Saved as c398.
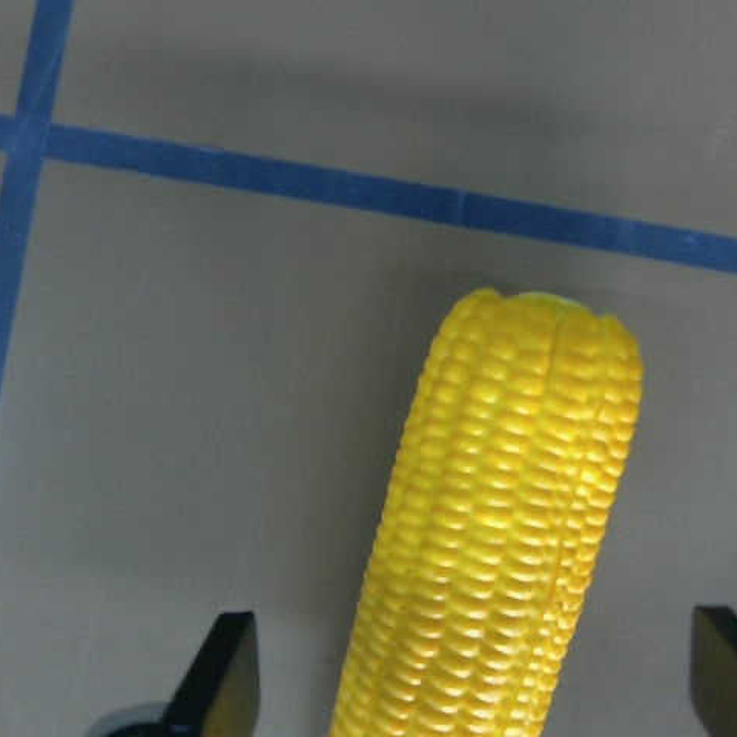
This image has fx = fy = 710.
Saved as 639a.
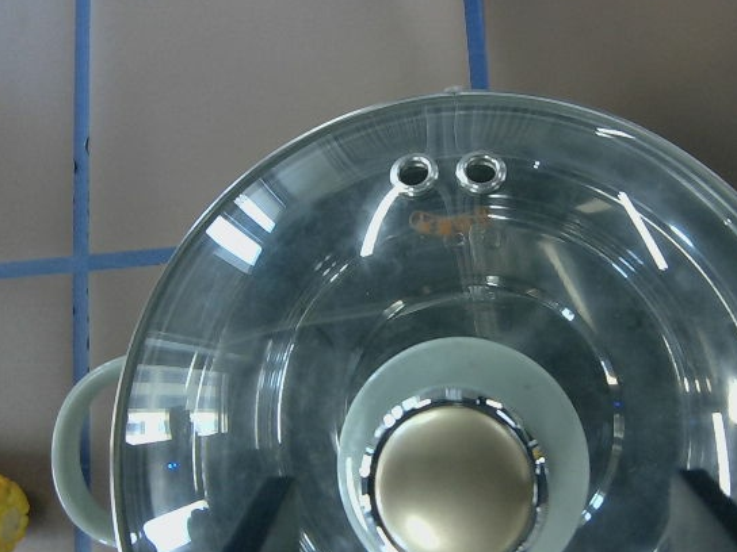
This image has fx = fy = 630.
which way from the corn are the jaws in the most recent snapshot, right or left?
right

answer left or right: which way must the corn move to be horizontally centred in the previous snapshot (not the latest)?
left

